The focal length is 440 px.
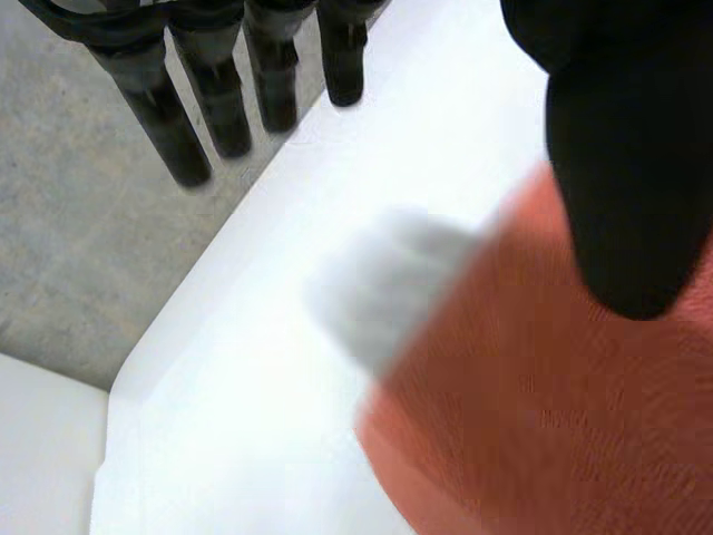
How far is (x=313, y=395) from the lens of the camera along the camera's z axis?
27.3cm

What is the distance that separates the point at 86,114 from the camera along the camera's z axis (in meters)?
0.480

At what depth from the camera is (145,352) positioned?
0.533 meters

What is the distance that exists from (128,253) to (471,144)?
0.441 metres

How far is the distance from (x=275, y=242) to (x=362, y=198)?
0.115 meters

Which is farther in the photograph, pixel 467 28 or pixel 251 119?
pixel 251 119

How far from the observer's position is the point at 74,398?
509 mm

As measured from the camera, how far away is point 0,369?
0.477 m

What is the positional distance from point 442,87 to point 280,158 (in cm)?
25.6

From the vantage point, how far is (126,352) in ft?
1.890

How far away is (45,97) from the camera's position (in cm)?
45.9

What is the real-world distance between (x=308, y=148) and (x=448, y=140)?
228 mm

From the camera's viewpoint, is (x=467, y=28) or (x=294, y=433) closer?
(x=294, y=433)

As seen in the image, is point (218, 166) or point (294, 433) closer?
point (294, 433)

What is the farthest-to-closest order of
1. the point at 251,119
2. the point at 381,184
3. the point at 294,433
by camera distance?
the point at 251,119
the point at 381,184
the point at 294,433

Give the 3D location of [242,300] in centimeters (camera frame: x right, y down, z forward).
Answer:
(-11.0, 2.8, 41.7)

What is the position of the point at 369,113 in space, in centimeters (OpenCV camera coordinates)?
(1.2, -16.3, 45.0)

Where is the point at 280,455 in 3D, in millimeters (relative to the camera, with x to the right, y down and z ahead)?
(-46, 110, 260)

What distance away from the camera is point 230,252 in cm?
51.2

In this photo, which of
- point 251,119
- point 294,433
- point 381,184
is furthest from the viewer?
point 251,119

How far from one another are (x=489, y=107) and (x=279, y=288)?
0.726ft

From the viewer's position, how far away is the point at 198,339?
0.437 m

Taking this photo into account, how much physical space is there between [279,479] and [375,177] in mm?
242
